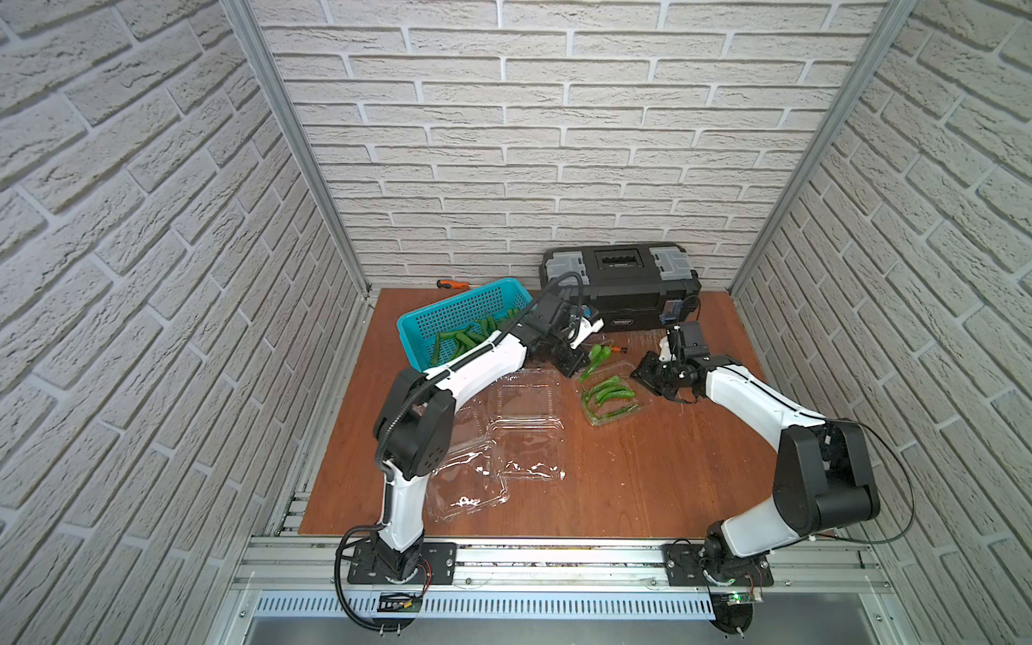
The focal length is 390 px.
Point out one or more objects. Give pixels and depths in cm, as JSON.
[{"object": "aluminium base rail", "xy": [491, 580], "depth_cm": 74.3}]
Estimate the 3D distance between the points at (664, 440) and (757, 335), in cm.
49.4
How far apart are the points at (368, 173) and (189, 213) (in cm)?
43.8
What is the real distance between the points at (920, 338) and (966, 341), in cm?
7.1
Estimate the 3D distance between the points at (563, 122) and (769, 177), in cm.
54.6
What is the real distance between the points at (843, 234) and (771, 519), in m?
0.655
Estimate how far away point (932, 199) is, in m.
0.648
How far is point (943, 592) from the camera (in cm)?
64.1
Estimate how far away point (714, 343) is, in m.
1.115
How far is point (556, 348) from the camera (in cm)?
76.8
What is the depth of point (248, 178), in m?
0.757
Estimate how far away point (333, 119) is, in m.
0.875
